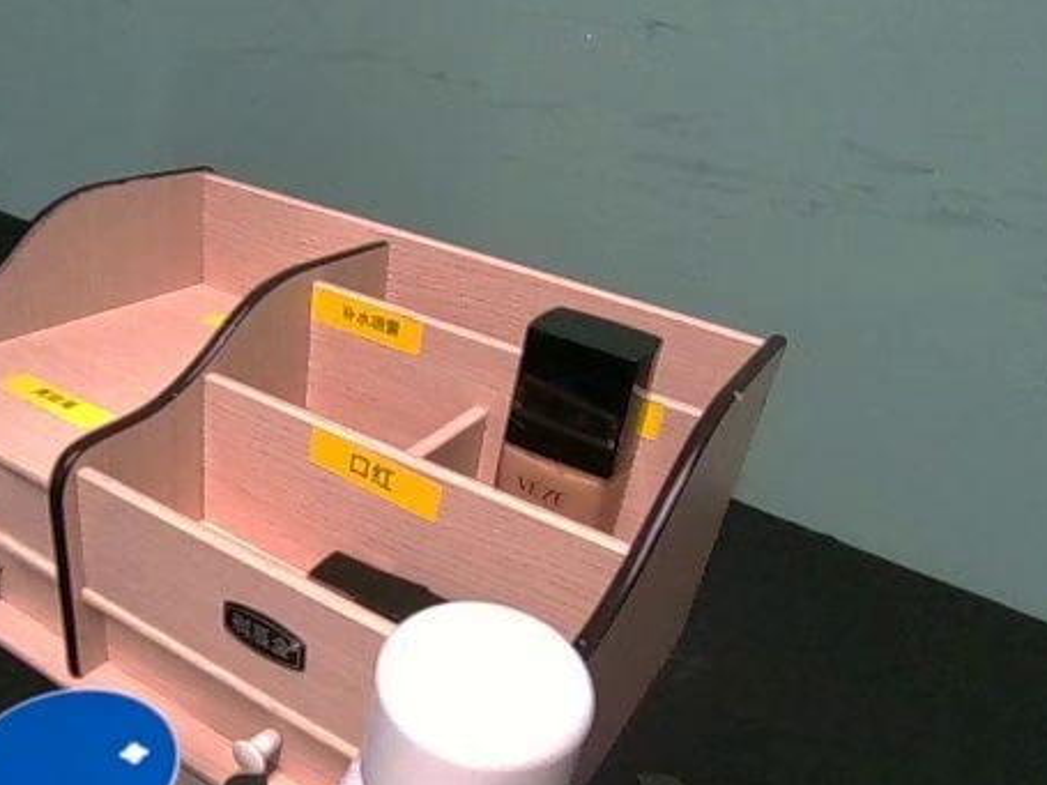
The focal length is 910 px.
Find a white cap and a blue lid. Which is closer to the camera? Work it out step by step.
White cap: at (486, 696), depth ≈ 13.8 cm
Blue lid: at (72, 767), depth ≈ 22.6 cm
Compare the depths: 13.8 < 22.6
Closer: white cap
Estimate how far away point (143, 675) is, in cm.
31.6
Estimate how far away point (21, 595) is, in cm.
33.5
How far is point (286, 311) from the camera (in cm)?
33.8
